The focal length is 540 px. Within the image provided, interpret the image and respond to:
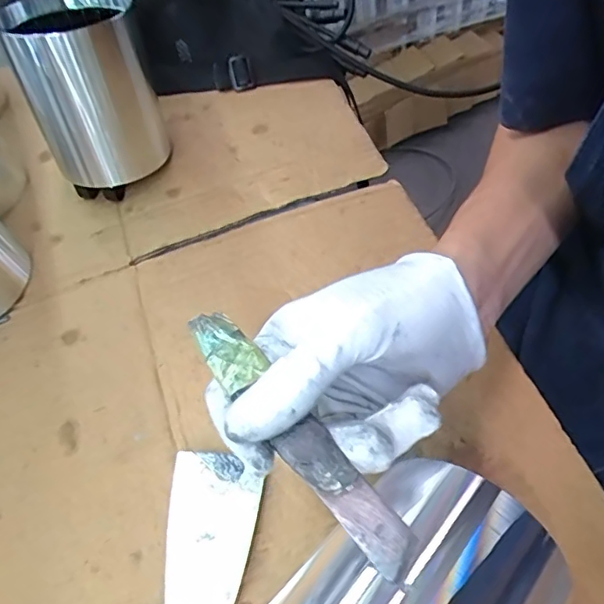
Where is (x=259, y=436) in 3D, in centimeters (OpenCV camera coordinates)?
(-1.6, 5.0, 19.8)

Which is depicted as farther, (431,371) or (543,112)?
(543,112)

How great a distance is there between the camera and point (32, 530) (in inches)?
11.79

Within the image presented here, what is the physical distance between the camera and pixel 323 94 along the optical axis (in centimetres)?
47.9

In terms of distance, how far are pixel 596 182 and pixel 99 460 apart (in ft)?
1.03

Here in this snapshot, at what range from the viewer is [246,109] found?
18.87 inches

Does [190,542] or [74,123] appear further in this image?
[74,123]

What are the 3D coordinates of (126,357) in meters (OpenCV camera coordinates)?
(-0.113, 0.036, 0.353)

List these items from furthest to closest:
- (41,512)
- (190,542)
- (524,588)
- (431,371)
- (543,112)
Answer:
(543,112)
(41,512)
(190,542)
(431,371)
(524,588)

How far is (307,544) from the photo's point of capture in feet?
0.89

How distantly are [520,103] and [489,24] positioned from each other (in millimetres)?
1649

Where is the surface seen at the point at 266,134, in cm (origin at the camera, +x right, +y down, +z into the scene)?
(-3.0, -14.0, 45.6)

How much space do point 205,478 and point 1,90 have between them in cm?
46.6

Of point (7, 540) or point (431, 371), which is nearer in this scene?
point (431, 371)

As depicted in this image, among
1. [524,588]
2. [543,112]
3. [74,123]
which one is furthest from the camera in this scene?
[74,123]

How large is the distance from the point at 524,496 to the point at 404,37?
170.5 centimetres

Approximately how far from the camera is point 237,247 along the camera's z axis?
0.39 m

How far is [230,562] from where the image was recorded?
0.881 ft

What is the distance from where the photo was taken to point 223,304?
1.200ft

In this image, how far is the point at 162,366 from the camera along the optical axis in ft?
1.12

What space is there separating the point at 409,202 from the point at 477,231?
12.8cm

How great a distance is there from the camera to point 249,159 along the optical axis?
440mm

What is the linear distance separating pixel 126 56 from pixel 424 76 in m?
1.42
